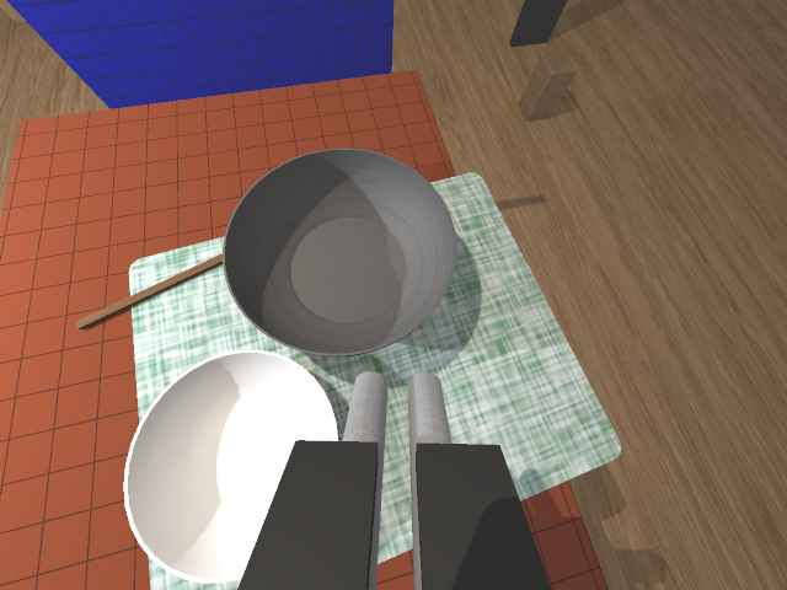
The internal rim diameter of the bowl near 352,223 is 215 mm.
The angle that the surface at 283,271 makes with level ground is 36 degrees.
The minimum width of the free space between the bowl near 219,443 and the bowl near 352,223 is 17 mm.
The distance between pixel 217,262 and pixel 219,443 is 191 mm.
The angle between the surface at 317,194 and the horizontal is 48 degrees.
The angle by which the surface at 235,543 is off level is 40 degrees.
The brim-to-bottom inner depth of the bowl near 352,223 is 64 mm.
